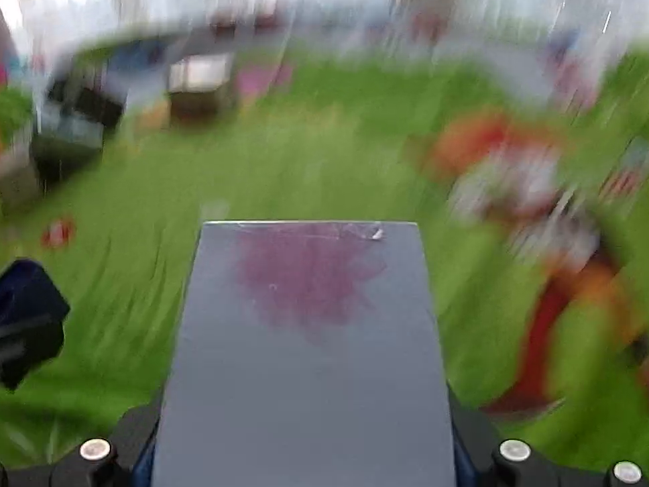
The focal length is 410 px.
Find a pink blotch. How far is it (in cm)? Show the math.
Pixel: (304, 274)
Endpoints: (237, 271), (366, 280)
Apparent size = √((366 − 237)² + (280 − 271)²) = 129 px
Actual size ≈ 3.4 cm
Depth = focal length × actual size ÷ apparent size = 410 × 3.4 ÷ 129 = 10.8 cm
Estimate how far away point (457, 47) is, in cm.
39.0
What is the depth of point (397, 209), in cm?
24.9
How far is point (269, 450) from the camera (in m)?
0.078
